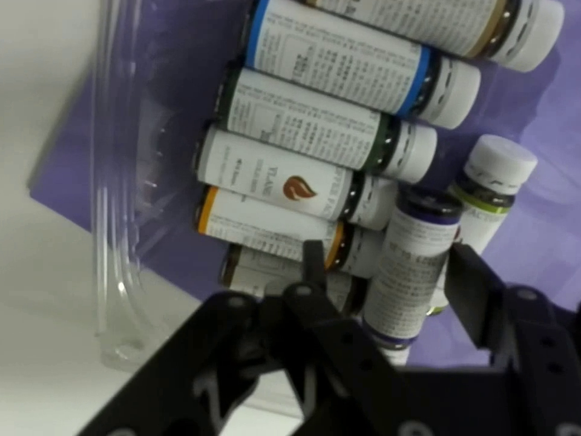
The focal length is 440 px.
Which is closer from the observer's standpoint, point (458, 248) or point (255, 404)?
point (458, 248)

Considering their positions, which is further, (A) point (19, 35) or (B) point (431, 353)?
(B) point (431, 353)

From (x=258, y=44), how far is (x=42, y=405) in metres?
0.280

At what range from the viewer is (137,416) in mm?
81

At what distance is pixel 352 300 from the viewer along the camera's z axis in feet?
0.586

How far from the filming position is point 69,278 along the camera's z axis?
0.752 ft

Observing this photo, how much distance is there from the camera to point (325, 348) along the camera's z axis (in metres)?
0.092

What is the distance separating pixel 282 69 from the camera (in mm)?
138

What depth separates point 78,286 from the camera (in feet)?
0.761

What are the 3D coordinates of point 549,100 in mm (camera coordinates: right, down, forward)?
(93, -42, 156)

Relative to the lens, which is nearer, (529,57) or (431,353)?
(529,57)

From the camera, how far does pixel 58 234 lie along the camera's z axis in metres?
0.215

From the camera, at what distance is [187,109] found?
0.570ft

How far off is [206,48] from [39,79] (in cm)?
6.9

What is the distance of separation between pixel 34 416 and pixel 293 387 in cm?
26.5

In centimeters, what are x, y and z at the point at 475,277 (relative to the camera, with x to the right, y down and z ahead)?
(5.9, 1.9, 13.9)

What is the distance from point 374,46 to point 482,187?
0.209 ft
